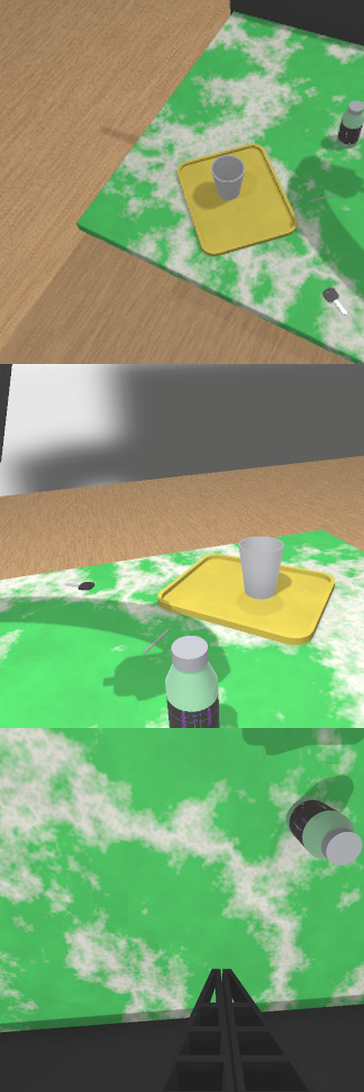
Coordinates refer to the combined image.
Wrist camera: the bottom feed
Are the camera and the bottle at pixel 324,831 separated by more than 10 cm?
Yes.
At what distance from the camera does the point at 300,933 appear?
Along the camera's viewing axis, the point at 300,933 is 44.7 cm out.
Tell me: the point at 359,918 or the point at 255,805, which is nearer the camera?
Of the two, the point at 359,918 and the point at 255,805, the one nearest the camera is the point at 255,805.
